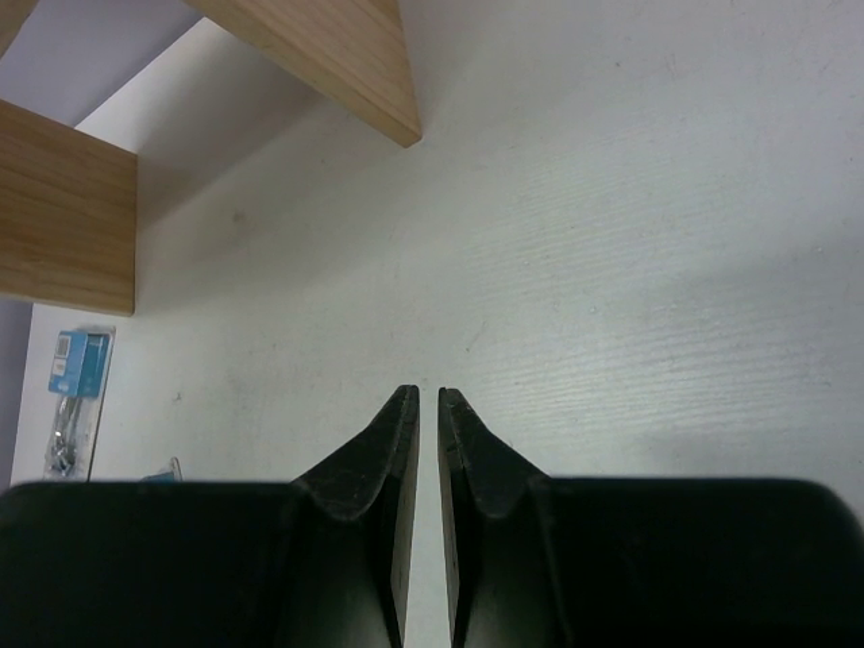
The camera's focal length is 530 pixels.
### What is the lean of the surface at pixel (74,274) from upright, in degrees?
0

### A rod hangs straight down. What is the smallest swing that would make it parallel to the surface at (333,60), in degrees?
0

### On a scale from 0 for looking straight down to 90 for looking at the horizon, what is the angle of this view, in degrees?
37

